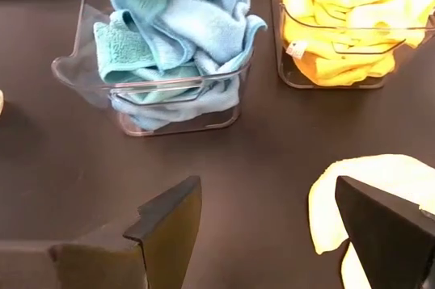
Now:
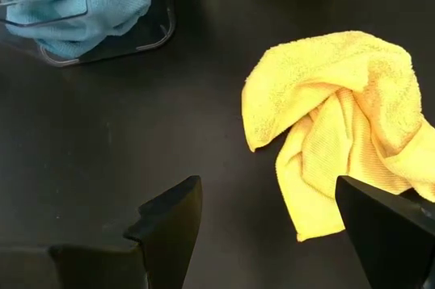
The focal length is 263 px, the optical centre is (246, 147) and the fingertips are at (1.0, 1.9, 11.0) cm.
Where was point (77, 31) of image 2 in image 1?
[172, 113]
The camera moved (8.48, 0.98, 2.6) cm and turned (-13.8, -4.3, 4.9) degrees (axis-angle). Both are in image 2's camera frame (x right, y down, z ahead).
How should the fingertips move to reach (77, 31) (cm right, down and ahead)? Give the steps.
In image 1: (172, 113)
Lens distortion: small
Without the rotation = (172, 113) rotated by (13.8, 4.3, -4.9) degrees = (184, 53)
Parallax in x = 184 - 77 = 107 px
Pixels from centre = 184 - 246 = -62 px
Depth = (focal length × move right - pixels from centre × move ahead) / parallax = (263 × 8.48 - (-62) × 2.6) / 107 = (2230.24 - (-161.2)) / 107 = 2391.44 / 107 = 22.3 cm
Right of the camera ≈ -14.5 cm
Down from the camera ≈ -9.9 cm
From the fingertips = (right, down, depth) - fingertips = (-14.5, -9.9, 22.3) - (1.0, 1.9, 11.0) = (-15.5, -11.8, 11.3) cm
Between the fingers? no
